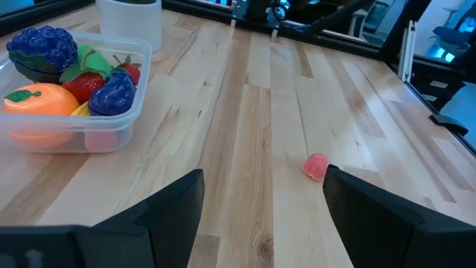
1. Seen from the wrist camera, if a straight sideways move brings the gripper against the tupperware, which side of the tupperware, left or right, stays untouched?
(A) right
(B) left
B
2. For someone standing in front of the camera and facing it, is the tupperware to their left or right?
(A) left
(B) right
B
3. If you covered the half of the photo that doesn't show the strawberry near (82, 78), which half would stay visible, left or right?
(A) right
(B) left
B
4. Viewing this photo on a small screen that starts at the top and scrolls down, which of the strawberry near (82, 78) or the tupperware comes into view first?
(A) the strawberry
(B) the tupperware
A
